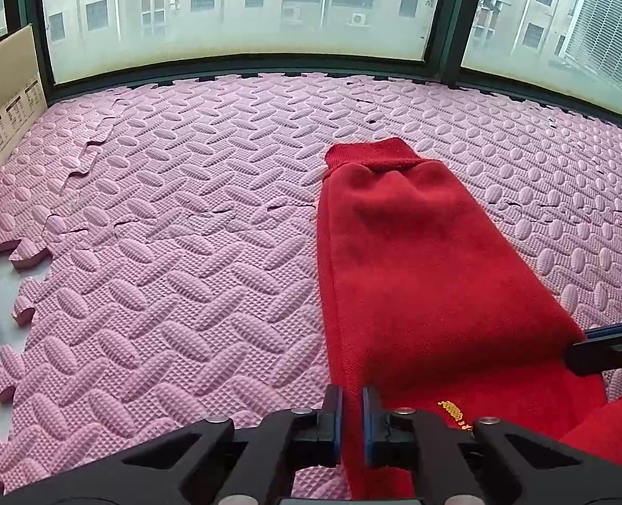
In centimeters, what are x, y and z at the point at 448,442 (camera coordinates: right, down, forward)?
(3.2, 4.4, 7.9)

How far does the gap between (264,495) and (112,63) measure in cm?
58.4

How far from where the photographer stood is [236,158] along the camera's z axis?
0.310 meters

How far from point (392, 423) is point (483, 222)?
17.1 cm

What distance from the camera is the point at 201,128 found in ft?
1.138

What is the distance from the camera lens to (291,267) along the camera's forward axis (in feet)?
0.749

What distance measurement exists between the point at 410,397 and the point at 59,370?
0.598 ft

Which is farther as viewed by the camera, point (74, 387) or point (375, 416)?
point (74, 387)

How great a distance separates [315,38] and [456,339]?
1.558 ft

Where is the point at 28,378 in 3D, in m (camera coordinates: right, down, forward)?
(-0.160, 0.062, 0.165)

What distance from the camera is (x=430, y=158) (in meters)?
0.334

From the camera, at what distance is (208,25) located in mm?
454

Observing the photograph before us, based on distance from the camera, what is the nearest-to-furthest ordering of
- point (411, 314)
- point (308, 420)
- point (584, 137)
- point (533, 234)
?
point (308, 420)
point (411, 314)
point (533, 234)
point (584, 137)

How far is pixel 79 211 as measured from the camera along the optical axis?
264mm

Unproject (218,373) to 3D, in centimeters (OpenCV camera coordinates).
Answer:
(-4.6, 5.7, 17.6)

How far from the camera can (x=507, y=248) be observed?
0.216 m

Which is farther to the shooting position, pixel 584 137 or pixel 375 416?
pixel 584 137

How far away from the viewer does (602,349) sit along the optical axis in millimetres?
156

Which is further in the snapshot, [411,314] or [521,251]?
[521,251]

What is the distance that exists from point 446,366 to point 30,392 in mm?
218

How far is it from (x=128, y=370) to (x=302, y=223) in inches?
5.63

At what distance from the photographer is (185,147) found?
0.323 m

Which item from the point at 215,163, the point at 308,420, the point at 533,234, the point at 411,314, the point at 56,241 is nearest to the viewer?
the point at 308,420
